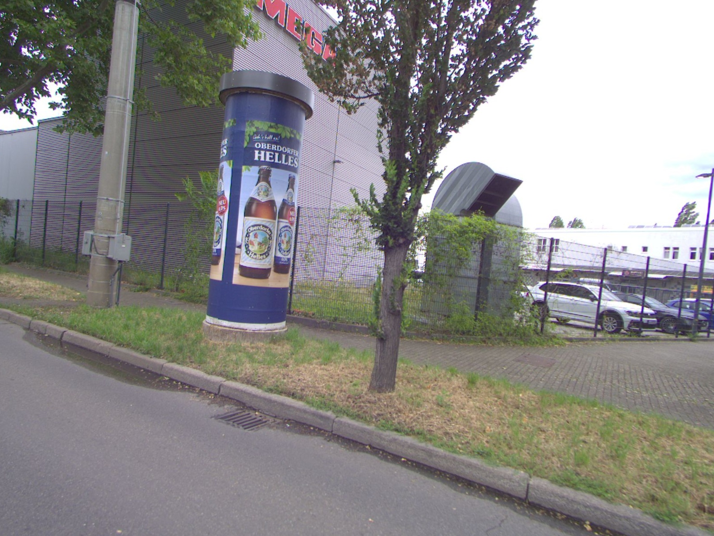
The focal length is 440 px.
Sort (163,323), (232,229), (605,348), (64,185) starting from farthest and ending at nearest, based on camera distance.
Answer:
(64,185), (605,348), (163,323), (232,229)

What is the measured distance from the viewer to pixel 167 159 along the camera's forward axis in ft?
58.4

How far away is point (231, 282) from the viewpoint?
22.8 feet

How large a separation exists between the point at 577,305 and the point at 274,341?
13.6m

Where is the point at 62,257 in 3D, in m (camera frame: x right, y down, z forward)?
(-12.44, -0.43, 18.17)

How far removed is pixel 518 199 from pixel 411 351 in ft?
22.0

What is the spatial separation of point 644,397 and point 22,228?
71.0 ft

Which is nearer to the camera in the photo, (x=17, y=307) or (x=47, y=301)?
(x=17, y=307)

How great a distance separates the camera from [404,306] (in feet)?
17.0

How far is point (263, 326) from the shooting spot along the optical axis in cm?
710

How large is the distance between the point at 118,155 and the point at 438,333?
306 inches

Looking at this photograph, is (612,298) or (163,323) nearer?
(163,323)

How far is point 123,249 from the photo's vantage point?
344 inches

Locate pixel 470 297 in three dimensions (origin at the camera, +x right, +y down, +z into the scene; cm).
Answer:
(265, 66, 1045)

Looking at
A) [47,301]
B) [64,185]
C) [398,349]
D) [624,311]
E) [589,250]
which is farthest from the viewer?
[589,250]

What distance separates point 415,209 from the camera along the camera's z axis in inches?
188

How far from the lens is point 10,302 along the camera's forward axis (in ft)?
31.0

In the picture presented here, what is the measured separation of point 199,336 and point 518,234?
311 inches

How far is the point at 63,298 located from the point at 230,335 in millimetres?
6312

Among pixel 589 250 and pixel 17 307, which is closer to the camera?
pixel 17 307

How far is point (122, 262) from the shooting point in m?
8.84

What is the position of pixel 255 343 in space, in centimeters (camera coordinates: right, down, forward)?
(-163, 117, 698)

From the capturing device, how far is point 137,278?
13.9m
